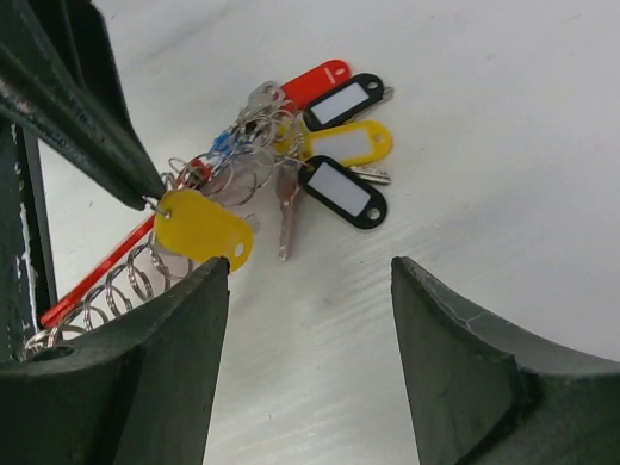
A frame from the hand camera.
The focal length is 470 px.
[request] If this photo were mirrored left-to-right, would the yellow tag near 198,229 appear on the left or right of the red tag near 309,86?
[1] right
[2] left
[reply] 1
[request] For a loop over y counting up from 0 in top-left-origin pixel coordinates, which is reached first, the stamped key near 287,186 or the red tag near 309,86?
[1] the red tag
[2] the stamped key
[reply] 1
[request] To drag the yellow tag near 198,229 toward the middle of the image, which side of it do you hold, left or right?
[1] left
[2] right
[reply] 2
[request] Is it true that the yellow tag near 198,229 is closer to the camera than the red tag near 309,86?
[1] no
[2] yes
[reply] 2
